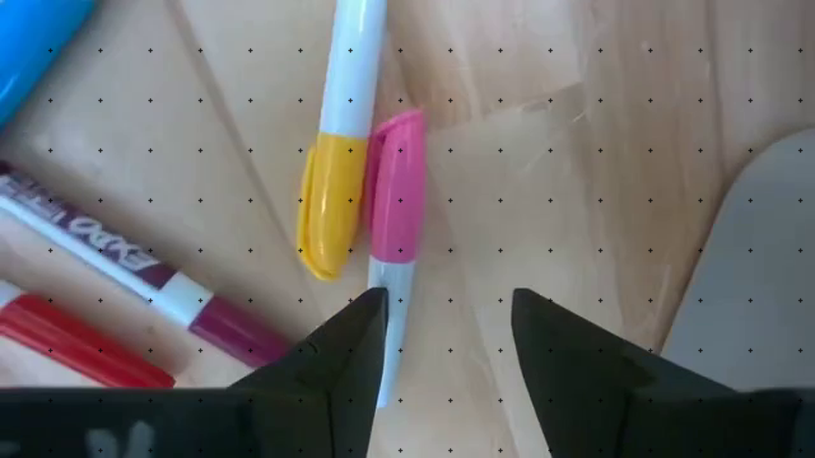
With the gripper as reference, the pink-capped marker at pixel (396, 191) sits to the left.
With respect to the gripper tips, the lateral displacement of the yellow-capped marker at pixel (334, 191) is 2.9 centimetres left.
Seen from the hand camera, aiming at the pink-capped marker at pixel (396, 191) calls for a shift up.
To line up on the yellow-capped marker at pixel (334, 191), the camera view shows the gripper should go up.
